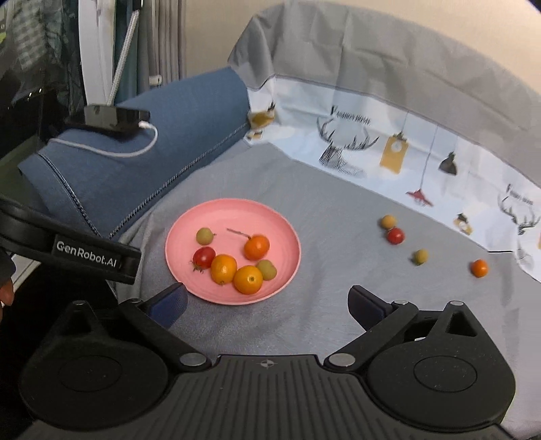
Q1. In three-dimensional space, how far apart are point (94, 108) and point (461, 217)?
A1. approximately 85.3 cm

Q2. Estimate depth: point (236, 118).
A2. approximately 59.3 cm

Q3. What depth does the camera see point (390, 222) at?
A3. approximately 45.5 cm

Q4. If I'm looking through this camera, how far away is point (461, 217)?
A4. approximately 51.6 cm

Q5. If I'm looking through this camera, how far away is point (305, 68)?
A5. approximately 59.8 cm

